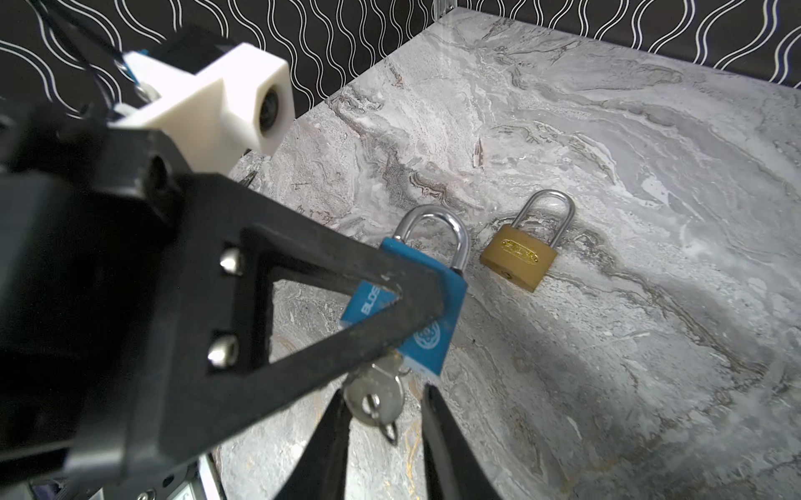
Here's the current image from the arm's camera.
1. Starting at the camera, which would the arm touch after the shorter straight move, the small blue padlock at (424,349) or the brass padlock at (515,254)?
The small blue padlock.
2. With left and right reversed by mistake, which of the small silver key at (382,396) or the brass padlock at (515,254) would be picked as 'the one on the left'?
The brass padlock.
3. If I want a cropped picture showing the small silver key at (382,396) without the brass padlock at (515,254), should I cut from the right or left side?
Right.
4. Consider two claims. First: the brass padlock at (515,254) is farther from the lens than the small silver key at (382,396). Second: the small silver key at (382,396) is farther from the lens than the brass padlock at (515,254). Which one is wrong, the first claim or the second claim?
The second claim.
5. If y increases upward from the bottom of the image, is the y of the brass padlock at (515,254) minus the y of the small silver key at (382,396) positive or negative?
Positive.
